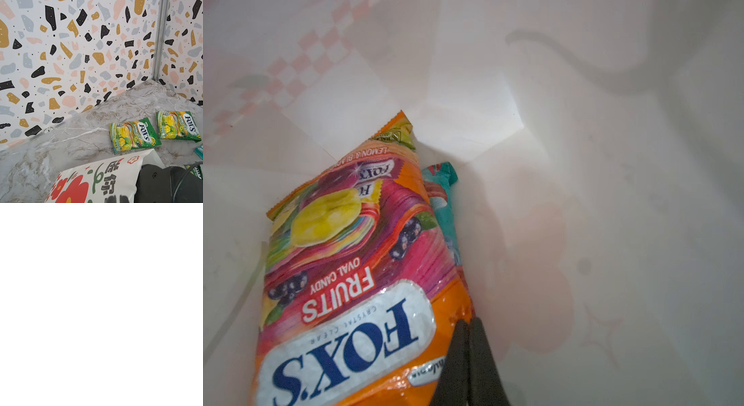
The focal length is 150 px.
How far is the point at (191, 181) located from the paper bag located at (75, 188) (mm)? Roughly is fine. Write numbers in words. two hundred fifty-nine millimetres
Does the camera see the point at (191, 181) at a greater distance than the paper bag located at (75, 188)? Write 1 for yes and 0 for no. 0
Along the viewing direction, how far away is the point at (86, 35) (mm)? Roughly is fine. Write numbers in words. five hundred eighty-one millimetres
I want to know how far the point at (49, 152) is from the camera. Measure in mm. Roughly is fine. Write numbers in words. five hundred thirty-nine millimetres
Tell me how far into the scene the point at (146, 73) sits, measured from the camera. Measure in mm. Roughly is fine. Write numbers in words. eight hundred thirty-two millimetres
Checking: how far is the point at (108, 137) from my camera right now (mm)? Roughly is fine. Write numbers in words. five hundred fifty-one millimetres
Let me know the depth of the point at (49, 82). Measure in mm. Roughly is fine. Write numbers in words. five hundred eighty-six millimetres
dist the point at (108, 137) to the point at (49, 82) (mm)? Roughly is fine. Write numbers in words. two hundred eighty-five millimetres
